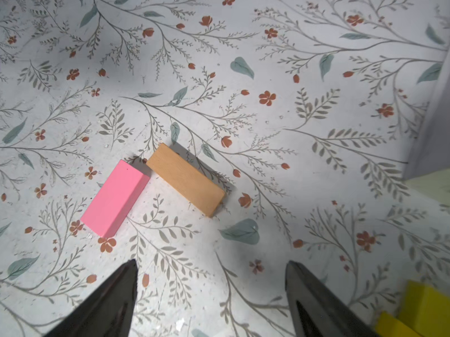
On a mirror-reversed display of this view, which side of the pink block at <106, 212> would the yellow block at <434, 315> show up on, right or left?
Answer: left
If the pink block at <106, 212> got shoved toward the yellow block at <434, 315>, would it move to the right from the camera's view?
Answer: yes
